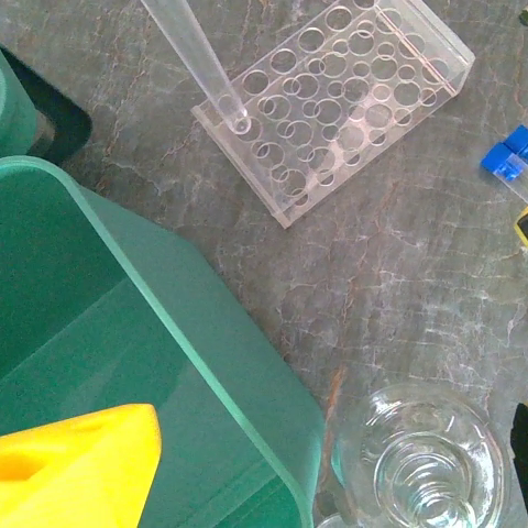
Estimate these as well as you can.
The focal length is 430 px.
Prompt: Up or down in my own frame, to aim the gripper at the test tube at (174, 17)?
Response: Up

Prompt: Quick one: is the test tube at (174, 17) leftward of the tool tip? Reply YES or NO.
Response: YES

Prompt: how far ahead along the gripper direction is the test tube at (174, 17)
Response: About 11.8 centimeters

